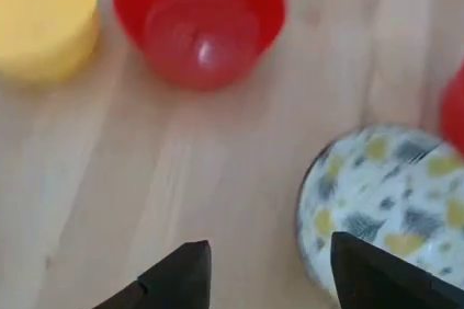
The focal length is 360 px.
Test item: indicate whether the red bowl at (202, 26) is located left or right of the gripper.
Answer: left
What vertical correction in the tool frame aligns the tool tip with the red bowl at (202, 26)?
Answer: 7.6 centimetres up
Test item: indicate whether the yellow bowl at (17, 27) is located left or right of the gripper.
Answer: left
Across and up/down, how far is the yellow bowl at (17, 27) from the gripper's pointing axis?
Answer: 17.2 centimetres to the left, then 7.4 centimetres up
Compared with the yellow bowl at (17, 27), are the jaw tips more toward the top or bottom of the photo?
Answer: bottom
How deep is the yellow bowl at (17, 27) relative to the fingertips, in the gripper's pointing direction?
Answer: 18.5 centimetres
